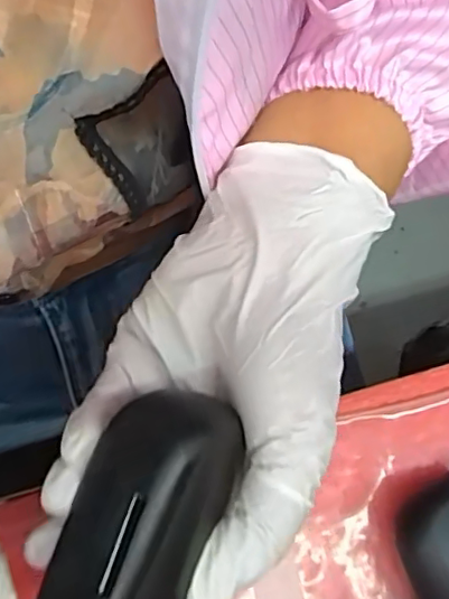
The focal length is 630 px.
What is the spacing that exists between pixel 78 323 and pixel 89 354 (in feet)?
0.061

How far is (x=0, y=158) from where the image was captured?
7.19 inches

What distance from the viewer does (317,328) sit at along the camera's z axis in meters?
0.190

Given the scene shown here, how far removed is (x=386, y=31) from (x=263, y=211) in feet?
0.301

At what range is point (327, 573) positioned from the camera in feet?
0.842

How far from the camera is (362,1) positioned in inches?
8.12

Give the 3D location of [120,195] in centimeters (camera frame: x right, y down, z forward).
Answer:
(-3.4, -3.3, 20.1)

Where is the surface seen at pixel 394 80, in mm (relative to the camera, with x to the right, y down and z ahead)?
(63, -81, 238)

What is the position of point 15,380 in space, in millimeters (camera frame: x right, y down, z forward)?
(-109, 42, 324)

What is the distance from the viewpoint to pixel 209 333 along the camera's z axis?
201 millimetres

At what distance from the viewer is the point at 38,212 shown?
19.8 centimetres

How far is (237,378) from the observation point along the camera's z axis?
18.8cm

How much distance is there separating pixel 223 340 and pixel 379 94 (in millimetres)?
112

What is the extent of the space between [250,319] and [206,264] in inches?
0.98

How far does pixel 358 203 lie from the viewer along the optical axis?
210mm

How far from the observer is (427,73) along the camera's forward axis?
0.238 metres
